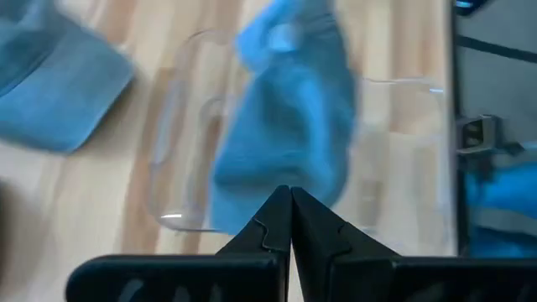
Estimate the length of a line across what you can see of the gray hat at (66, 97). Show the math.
True span ≈ 14.6 cm
Opposite edges: (66, 17), (66, 151)
Span in the image = 151 - 17 = 134 px
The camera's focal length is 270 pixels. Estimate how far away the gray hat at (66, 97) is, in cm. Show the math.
Distance = focal length · true span / span in the image = 270 · 14.6 / 134 = 29.4 cm
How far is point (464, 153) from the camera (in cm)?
35.7
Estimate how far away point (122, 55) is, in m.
0.31
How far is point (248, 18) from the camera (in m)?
0.36
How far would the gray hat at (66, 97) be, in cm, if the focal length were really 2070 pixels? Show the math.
Distance = focal length · true span / span in the image = 2070 · 14.6 / 134 = 225.5 cm
